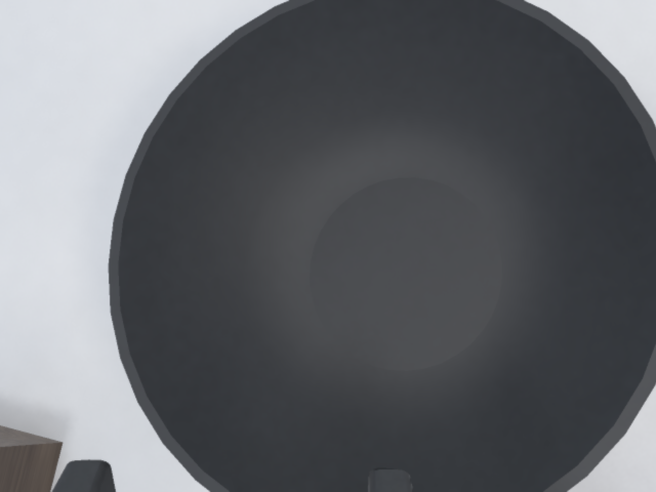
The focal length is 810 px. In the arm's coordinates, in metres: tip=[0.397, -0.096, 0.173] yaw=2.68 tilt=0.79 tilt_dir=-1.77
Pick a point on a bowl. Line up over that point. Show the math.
Bowl: at (397, 252)
Going straight down, the gripper lands at: (364, 458)
Error right in the image ~ 0.005 m
Error up in the image ~ 0.059 m
Image right, in the arm's axes = (cos(yaw), sin(yaw)) = (cos(2.68), sin(2.68)) = (-0.895, 0.445)
Image up, in the arm's axes = (-sin(yaw), cos(yaw)) = (-0.445, -0.895)
Move = error right * image right + error up * image up = 0.005 * (-0.895, 0.445) + 0.059 * (-0.445, -0.895) = (-0.031, -0.051) m
New position = tip + move = (0.397, -0.096) + (-0.031, -0.051) = (0.366, -0.147) m
Distance to move = sqrt((-0.031)**2 + (-0.051)**2) = 0.060 m
Lined up already (within 0.02 m)? 0.060 >= 0.02, so no
